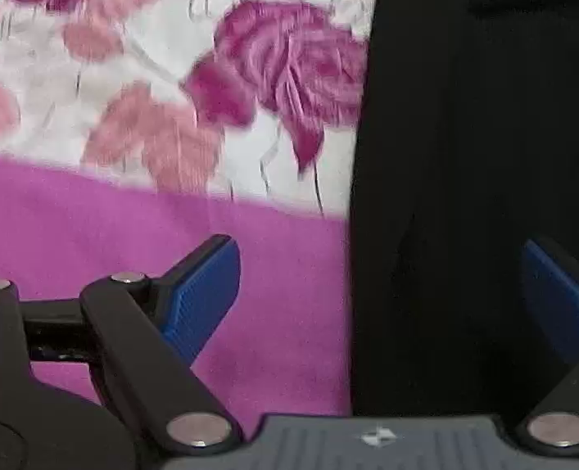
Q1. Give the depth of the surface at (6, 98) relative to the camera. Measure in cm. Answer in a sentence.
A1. The surface at (6, 98) has a depth from the camera of 26.9 centimeters.

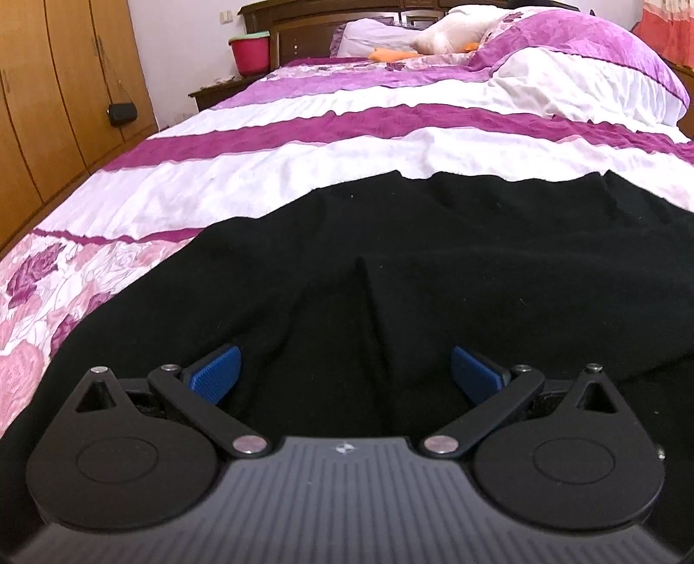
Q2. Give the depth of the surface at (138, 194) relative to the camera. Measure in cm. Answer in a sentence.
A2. The surface at (138, 194) has a depth from the camera of 38.6 centimeters.

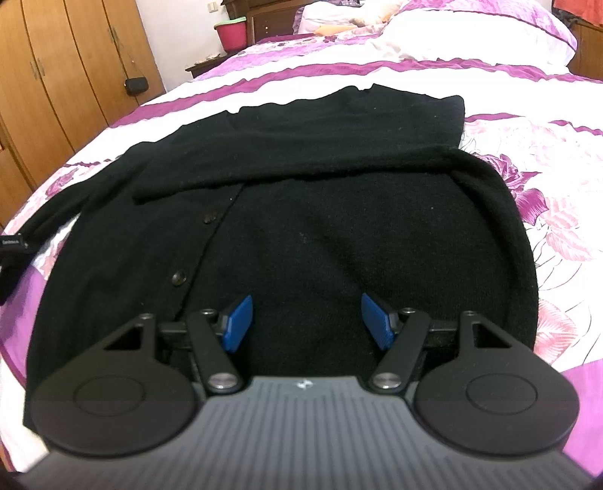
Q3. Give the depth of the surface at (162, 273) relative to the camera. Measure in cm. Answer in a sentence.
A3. The surface at (162, 273) has a depth from the camera of 18.5 centimeters.

